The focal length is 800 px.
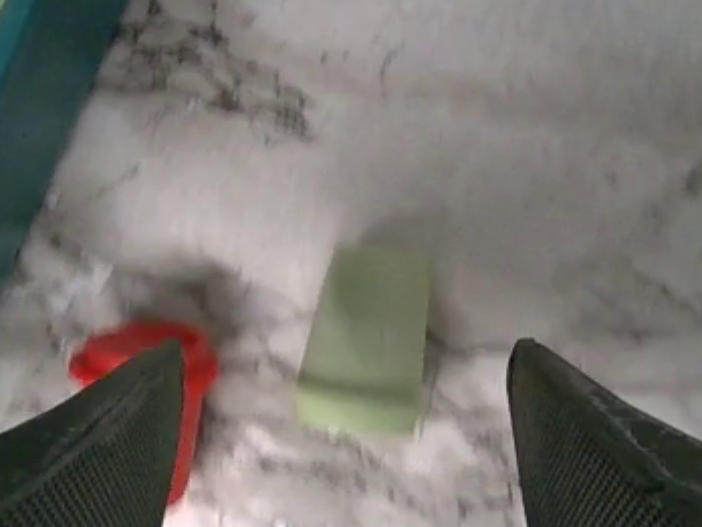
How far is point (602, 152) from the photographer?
203mm

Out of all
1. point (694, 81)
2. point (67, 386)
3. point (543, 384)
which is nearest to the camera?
point (543, 384)

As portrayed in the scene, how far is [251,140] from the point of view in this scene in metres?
0.214

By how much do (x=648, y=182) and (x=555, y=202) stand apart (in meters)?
0.024

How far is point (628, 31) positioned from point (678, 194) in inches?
1.72

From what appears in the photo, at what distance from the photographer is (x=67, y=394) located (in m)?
0.222

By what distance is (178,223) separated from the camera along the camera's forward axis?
0.712 feet

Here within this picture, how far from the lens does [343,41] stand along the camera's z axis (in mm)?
210

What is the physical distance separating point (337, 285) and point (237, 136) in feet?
0.176

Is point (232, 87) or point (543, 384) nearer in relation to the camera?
point (543, 384)

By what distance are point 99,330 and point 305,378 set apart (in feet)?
0.225

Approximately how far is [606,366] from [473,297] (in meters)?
0.039

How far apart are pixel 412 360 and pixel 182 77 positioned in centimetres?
10.0

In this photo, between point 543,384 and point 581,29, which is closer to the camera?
point 543,384

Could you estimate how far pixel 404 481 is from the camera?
0.695 feet

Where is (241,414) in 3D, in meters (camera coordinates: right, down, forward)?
(-0.030, 0.041, 0.217)

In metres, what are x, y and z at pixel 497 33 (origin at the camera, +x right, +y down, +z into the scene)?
(0.038, -0.060, 0.205)

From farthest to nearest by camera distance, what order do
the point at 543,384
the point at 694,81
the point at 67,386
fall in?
the point at 67,386 > the point at 694,81 > the point at 543,384

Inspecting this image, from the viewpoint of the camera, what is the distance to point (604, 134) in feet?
0.666

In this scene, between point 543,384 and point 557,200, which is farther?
point 557,200

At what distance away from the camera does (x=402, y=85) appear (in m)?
0.209

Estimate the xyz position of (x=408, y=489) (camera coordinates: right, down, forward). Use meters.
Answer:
(0.015, 0.061, 0.212)

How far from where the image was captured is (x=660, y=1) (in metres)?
0.200
